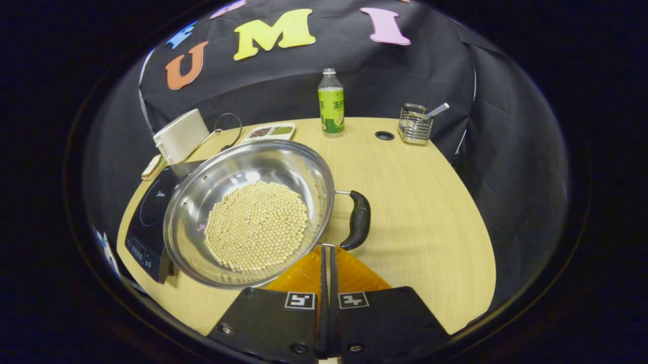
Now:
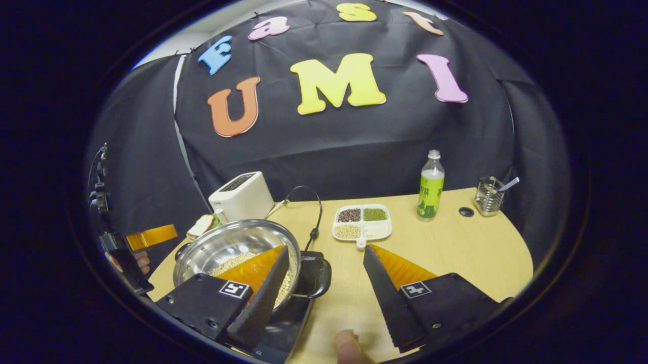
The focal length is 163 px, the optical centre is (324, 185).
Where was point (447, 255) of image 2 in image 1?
[337, 167]
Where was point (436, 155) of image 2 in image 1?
[331, 71]
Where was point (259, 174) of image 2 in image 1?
[195, 110]
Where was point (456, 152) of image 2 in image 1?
[392, 88]
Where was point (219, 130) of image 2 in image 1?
[171, 85]
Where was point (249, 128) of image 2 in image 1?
[194, 79]
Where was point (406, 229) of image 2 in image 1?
[306, 141]
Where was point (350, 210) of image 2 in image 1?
[263, 129]
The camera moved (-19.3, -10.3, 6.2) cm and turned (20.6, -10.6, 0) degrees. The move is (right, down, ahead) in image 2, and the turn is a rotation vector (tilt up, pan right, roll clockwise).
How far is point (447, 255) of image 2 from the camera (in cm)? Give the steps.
In image 1: (337, 167)
Lens distortion: too large to triangulate
Depth ≈ 25.9 cm
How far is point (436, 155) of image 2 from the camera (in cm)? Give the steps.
In image 1: (331, 71)
Lens distortion: too large to triangulate
Depth ≈ 32.9 cm
